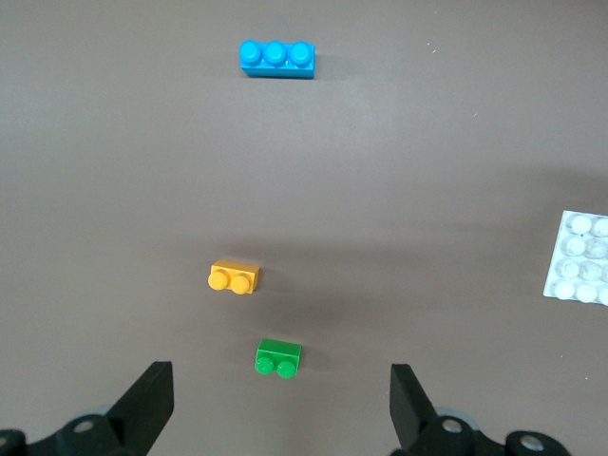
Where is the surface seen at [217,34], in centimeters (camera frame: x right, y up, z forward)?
(-12.3, 27.0, 50.0)

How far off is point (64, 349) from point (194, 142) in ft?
1.311

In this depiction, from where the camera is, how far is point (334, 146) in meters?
0.518

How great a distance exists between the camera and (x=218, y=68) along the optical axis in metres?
0.508

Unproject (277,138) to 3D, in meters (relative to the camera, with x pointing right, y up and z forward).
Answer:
(-0.041, 0.133, 0.520)

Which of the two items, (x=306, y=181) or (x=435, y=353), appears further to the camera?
(x=435, y=353)

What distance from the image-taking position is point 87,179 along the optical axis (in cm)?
54.2

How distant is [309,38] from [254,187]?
21.7 centimetres

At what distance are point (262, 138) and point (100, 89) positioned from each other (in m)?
0.242

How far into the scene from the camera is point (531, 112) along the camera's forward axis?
1.636 ft

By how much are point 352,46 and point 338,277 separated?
325 millimetres

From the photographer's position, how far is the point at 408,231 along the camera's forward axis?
533 mm

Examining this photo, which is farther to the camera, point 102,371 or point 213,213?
point 102,371

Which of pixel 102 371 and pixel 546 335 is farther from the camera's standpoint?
pixel 102 371

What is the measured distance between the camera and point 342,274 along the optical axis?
1.798ft

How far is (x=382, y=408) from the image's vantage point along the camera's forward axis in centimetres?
58.2

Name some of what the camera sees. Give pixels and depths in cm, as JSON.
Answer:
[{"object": "yellow block", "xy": [234, 276], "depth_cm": 51.1}]

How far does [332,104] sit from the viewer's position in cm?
50.9
